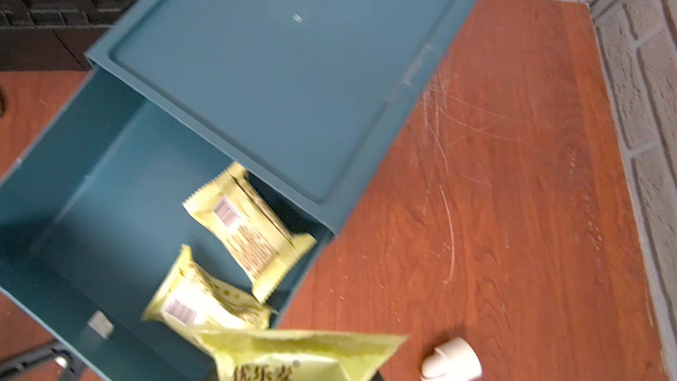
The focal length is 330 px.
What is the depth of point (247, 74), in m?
0.21
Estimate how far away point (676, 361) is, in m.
0.39
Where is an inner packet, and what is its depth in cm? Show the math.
Position in the image: (227, 206)
Opposite edges: (203, 186), (288, 271)
Span in the image = sqrt((288 - 203)^2 + (271 - 186)^2) = 120 px
Real span: about 8.8 cm
Depth = focal length * real span / span in the image = 330 * 8.8 / 120 = 24.2 cm
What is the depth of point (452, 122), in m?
0.47
